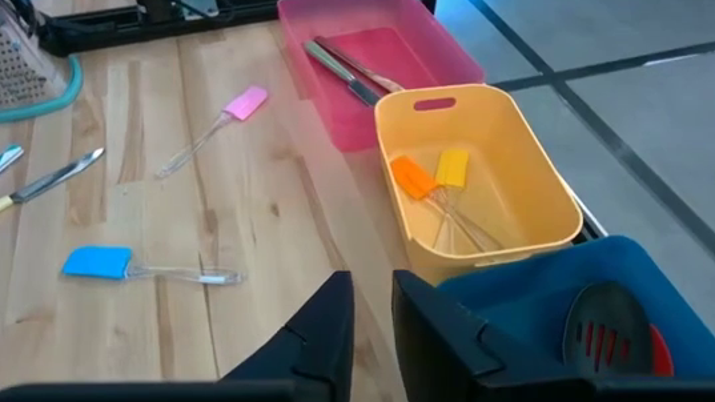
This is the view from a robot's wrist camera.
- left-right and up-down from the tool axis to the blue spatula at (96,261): 243 mm to the left, then 127 mm down
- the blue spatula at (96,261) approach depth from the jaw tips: 278 mm
